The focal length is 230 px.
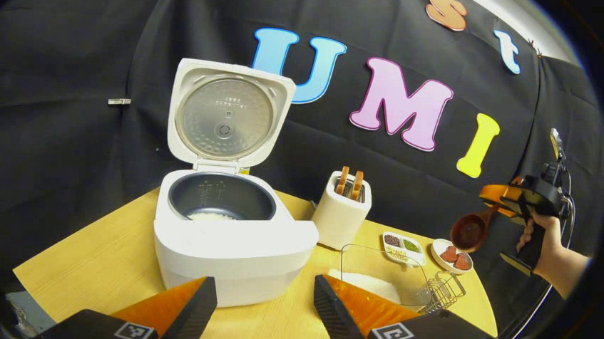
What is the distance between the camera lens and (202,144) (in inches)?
17.09

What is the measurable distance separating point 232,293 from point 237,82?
405 mm

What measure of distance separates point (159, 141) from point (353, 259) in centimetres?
84.2

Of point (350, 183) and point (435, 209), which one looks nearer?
point (350, 183)

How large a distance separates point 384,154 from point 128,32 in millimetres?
1108

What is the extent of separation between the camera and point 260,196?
0.455 m

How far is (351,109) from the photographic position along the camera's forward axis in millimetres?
735

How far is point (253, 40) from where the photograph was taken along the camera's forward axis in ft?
2.227

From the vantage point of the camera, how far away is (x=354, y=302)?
10.7 centimetres

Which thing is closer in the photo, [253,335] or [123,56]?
[253,335]

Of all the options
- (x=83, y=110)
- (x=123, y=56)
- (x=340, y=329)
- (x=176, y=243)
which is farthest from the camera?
(x=123, y=56)

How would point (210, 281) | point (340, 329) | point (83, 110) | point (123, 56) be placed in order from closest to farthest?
point (340, 329) → point (210, 281) → point (83, 110) → point (123, 56)

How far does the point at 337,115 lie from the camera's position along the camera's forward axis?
74.4 cm

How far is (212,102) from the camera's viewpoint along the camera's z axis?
1.283 feet

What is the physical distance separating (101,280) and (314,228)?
381mm

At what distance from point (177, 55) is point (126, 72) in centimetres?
23.2

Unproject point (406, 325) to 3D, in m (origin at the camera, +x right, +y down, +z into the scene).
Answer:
(0.052, 0.077, 0.071)

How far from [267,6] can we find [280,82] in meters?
0.544

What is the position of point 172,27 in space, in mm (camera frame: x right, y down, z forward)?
(-478, -660, 627)

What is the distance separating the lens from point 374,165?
0.782 m

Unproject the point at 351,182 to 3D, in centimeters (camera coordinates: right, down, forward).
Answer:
(14.2, 4.2, 64.3)

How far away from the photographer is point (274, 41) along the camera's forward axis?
678mm

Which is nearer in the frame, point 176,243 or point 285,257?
point 176,243
